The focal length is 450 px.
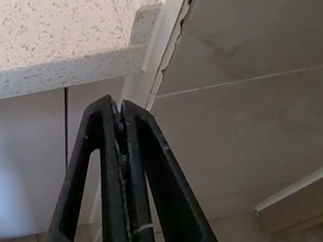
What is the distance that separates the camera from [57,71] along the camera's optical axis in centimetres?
30.7

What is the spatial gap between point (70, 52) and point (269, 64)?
0.170 metres

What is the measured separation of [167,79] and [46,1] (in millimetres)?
108

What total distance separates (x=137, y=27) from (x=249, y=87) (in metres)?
0.152

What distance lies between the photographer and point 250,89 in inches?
16.96

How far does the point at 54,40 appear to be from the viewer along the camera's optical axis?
0.301 m

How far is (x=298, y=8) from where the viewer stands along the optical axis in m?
0.307

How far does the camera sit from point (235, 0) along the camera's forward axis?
27.3cm

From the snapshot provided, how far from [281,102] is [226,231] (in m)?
0.849

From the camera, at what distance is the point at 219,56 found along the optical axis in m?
0.340

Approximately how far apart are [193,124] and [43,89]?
7.63 inches

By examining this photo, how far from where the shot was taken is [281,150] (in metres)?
0.723

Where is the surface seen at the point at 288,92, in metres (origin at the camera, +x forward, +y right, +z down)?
(0.467, 0.120, -0.027)

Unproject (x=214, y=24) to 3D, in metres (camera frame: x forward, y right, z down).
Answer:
(0.293, 0.031, -0.061)

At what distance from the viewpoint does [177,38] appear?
0.963 feet

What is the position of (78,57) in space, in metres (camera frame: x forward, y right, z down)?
(0.302, -0.058, -0.044)

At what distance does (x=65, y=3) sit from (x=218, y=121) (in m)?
0.230

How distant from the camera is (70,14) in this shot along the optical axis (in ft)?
1.023
